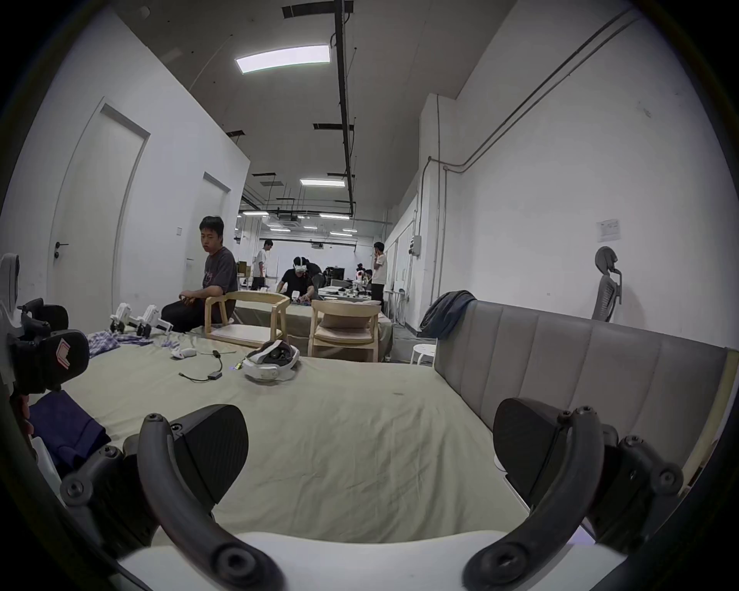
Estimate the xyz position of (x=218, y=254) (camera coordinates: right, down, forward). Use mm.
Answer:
(-1179, -326, 1422)

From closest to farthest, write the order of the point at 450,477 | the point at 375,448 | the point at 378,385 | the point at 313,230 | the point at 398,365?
the point at 450,477 → the point at 375,448 → the point at 378,385 → the point at 398,365 → the point at 313,230

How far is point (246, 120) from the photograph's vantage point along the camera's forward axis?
164.75 inches

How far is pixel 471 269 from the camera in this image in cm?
326.7

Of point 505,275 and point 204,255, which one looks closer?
point 505,275

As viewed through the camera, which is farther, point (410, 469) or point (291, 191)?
point (291, 191)

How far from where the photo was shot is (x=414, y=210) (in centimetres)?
460.8

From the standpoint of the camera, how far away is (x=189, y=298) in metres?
1.31

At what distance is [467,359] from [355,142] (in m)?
6.83

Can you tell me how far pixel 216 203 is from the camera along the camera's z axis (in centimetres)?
282.8

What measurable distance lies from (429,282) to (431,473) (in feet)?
11.69

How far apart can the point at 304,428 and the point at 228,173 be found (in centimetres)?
400.9

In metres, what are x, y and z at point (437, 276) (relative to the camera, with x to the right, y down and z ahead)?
(1.185, -0.352, 3.725)

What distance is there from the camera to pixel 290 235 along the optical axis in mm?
7305

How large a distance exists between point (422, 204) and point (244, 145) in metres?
6.14

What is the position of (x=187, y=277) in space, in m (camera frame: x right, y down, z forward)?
(-2.561, -0.271, 2.383)

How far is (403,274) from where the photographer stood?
523.2 centimetres

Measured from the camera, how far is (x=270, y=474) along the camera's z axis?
0.32 meters

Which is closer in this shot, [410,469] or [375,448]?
[410,469]

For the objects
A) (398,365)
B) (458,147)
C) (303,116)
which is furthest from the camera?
(303,116)

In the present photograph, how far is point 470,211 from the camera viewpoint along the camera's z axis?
10.739ft

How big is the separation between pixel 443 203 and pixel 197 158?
4.05 meters

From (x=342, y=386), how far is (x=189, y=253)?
3071 mm
